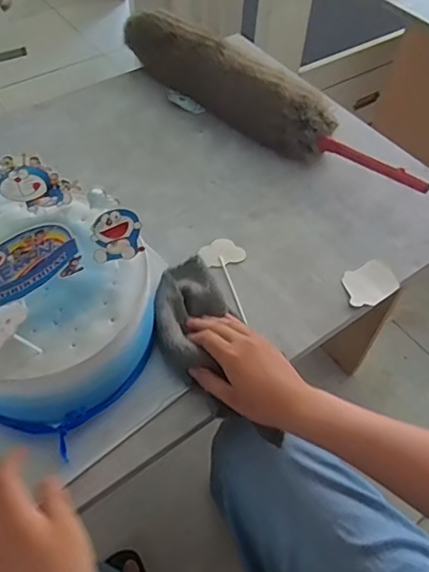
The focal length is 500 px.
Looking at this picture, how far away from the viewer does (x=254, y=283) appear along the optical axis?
0.57m

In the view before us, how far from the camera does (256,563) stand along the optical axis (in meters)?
0.51

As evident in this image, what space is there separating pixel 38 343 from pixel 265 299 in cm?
25.4

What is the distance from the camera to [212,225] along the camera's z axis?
0.62 meters

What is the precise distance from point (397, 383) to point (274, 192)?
22.73 inches

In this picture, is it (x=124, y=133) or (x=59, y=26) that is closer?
(x=124, y=133)

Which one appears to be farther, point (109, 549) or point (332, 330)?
point (109, 549)

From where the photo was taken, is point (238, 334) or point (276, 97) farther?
point (276, 97)

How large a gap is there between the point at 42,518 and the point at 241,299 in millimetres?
291

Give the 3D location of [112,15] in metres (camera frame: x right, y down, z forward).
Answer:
(-0.368, -0.982, 1.751)

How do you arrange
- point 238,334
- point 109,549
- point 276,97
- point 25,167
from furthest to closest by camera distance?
1. point 109,549
2. point 276,97
3. point 238,334
4. point 25,167

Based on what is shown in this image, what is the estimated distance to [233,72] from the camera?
0.69m

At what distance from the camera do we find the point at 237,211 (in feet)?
2.08

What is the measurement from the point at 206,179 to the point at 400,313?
64.0 centimetres

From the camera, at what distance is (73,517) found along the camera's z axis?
0.36 metres

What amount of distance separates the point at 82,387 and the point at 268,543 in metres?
0.23

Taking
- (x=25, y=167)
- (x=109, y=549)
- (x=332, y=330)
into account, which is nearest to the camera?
(x=25, y=167)

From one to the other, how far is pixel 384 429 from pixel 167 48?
0.60m

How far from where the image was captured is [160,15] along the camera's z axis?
749 millimetres

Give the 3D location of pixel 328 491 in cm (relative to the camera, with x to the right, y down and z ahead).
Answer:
(10.6, 19.0, 47.8)

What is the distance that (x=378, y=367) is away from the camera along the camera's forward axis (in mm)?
1040

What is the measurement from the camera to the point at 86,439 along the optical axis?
46.9 centimetres

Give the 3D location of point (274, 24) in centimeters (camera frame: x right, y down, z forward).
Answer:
(12.4, -53.9, 99.8)
